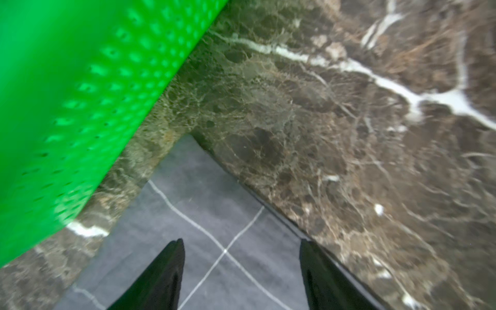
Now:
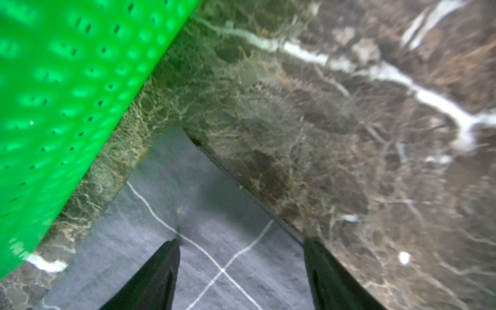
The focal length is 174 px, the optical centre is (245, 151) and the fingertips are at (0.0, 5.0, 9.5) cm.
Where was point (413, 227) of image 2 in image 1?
[383, 183]
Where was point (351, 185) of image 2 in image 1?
[332, 151]
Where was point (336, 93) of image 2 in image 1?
[316, 82]
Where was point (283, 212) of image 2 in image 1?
[280, 176]
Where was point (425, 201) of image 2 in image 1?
[390, 161]
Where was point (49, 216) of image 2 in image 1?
[89, 190]
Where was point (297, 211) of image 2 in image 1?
[291, 174]
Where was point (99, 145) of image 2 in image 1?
[132, 130]
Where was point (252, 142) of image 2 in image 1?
[254, 121]
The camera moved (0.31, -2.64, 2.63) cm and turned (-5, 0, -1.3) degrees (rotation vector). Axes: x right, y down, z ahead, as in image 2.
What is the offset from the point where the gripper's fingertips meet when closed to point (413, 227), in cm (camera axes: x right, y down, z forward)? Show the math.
Match in image 1: (383, 183)
Lens distortion: small
Corrected for the turn = (383, 183) rotated by (5, 0, 1.3) degrees = (381, 171)
Parallax in y = 171 − 227 = -56 px
Pixels from centre = 171 − 151 = 20 px
Depth = (focal length × move down − pixels from centre × move ahead) / parallax = (174 × (-2.64) − 20 × 2.63) / (-56) = (-459.36 − 52.6) / (-56) = -511.96 / (-56) = 9.1 cm
Right of the camera ≈ 8.9 cm
Down from the camera ≈ 3.7 cm
Offset = (right, down, depth) − fingertips = (8.9, 3.7, 9.1) − (0.0, 5.0, 9.5) = (8.9, -1.3, -0.4) cm
Is that point where the fingertips would close? no
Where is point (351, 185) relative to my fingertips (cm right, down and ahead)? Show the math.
Match in image 1: (332, 151)
Lens distortion: small
Corrected for the turn = (332, 151) rotated by (5, 0, 1.3) degrees = (332, 138)
Parallax in y = 138 − 185 = -47 px
Pixels from centre = 138 − 151 = -13 px
Depth = (focal length × move down − pixels from centre × move ahead) / parallax = (174 × (-2.64) − (-13) × 2.63) / (-47) = (-459.36 − (-34.19)) / (-47) = -425.17 / (-47) = 9.0 cm
Right of the camera ≈ 5.5 cm
Down from the camera ≈ 1.6 cm
Offset = (right, down, depth) − fingertips = (5.5, 1.6, 9.0) − (0.0, 5.0, 9.5) = (5.5, -3.4, -0.5) cm
Is that point where the fingertips would close? no
